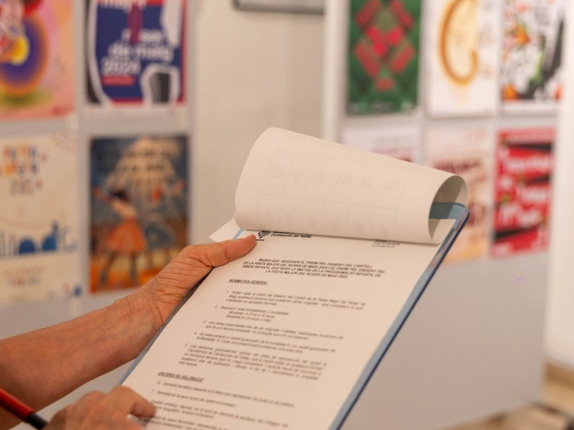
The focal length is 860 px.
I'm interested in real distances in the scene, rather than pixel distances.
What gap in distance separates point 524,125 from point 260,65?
995mm

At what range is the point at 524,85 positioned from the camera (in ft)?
9.78

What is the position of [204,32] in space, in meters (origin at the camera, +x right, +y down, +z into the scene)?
(-0.24, -0.53, 2.52)

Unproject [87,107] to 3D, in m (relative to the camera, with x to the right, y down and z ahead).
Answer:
(-0.53, -0.29, 2.31)

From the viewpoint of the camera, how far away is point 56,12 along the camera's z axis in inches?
87.6

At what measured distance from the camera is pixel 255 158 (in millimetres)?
1158

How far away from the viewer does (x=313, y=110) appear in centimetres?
279

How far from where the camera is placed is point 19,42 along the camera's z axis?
2.18 metres

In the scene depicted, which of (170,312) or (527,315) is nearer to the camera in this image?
(170,312)

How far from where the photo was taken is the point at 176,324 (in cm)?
109

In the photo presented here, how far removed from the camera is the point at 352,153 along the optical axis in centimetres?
110

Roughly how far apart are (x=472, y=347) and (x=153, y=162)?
131 cm

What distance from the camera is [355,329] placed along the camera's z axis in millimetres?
942

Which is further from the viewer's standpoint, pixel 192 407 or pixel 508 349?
pixel 508 349

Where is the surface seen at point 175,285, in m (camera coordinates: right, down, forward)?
(-0.15, 0.09, 1.17)

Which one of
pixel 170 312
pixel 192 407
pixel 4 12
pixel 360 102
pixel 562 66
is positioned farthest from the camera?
pixel 562 66

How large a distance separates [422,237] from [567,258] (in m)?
2.88

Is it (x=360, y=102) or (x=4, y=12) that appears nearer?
(x=4, y=12)

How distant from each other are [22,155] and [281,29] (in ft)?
2.96

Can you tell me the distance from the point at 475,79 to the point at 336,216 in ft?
6.34

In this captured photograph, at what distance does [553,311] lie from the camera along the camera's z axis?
3760 millimetres

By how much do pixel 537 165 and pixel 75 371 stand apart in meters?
2.28

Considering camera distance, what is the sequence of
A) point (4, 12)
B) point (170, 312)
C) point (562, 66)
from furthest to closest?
point (562, 66), point (4, 12), point (170, 312)
